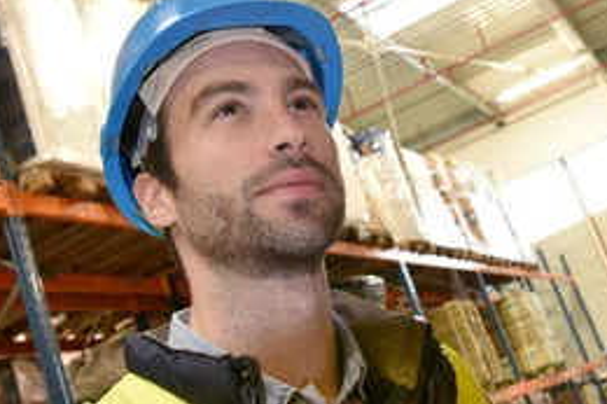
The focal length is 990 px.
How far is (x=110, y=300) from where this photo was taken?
826cm

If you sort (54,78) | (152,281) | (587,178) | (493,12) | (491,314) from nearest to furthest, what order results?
(54,78)
(152,281)
(491,314)
(493,12)
(587,178)

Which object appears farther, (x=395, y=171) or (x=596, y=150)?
(x=596, y=150)

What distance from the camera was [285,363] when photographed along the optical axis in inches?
70.8

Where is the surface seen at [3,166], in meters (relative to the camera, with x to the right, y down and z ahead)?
(-1.52, -0.18, 5.21)

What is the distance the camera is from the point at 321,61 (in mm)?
2418

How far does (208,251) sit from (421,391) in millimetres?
467

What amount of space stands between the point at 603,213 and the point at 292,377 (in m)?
16.1

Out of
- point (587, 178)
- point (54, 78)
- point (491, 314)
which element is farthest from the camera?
point (587, 178)

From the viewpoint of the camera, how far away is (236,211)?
6.01 ft

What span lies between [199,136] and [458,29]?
1329 centimetres

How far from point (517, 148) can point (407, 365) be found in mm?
16670

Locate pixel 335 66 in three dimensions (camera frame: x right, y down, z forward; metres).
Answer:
(0.08, -0.35, 2.55)

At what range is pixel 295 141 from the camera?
1.86m

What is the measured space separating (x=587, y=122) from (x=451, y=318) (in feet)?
29.2

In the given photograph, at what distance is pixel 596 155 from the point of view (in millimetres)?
17250

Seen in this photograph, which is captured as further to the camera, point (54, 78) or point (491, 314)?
point (491, 314)

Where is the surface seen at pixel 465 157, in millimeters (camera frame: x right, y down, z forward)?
(3038, -830, 18306)

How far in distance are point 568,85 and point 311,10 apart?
52.4 feet

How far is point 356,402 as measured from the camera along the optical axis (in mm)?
1759

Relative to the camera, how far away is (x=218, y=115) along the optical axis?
76.0 inches

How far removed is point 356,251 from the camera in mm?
8067

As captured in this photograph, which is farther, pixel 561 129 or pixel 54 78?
pixel 561 129
